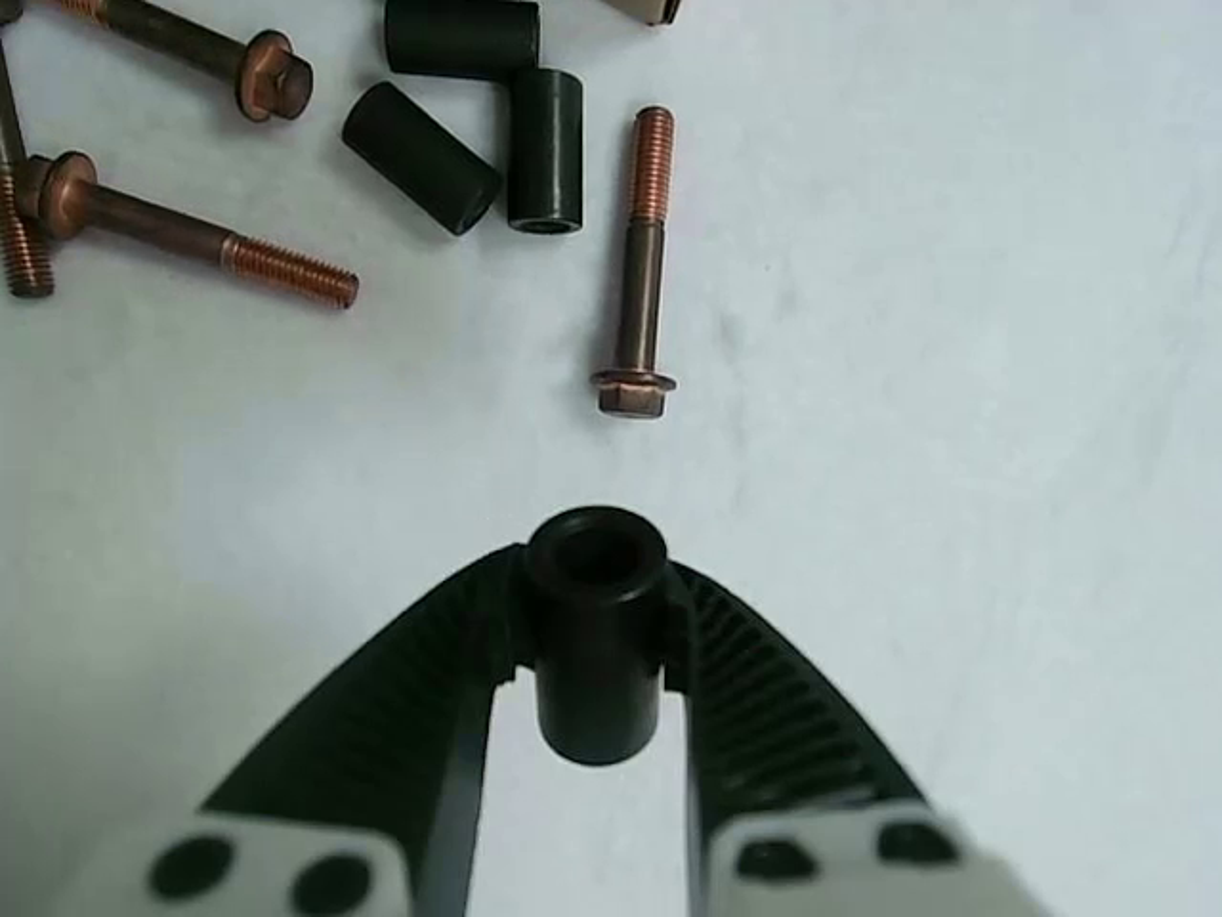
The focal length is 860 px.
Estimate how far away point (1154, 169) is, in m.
0.220
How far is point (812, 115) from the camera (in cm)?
21.4
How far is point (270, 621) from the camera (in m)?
0.208
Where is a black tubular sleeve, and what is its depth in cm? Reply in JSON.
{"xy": [598, 642], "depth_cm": 11.6}
